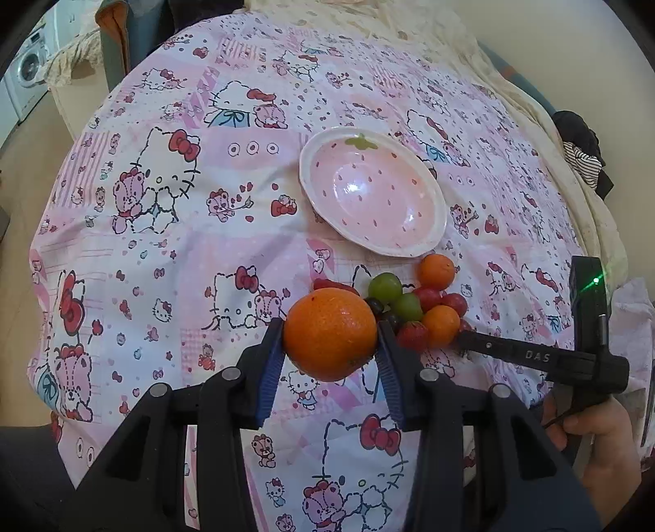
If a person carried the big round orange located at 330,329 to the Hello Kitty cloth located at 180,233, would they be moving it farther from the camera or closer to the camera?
farther

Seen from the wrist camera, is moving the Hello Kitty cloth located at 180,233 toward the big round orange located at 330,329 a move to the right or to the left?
right

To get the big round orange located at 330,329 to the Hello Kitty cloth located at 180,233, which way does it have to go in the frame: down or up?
up

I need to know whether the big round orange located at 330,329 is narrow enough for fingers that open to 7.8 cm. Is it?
yes

